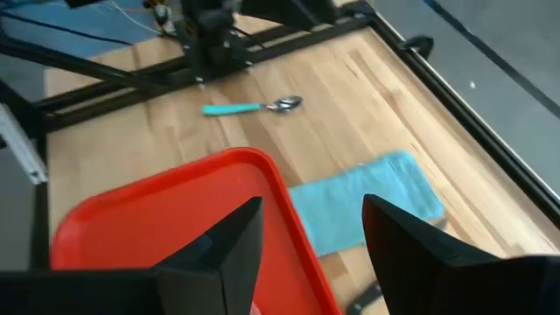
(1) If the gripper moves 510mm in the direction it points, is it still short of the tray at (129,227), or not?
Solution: No
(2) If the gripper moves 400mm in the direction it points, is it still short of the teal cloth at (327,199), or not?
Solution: No
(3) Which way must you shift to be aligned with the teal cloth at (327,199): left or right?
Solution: Right
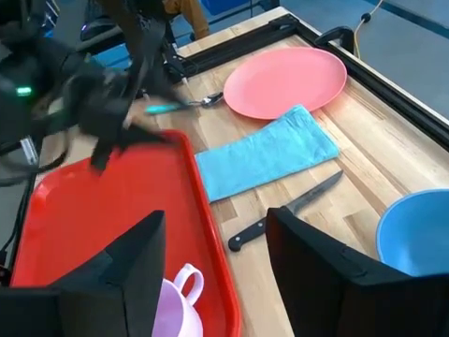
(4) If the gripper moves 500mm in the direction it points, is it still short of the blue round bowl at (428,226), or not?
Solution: No
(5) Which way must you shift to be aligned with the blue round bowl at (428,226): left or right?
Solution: Right
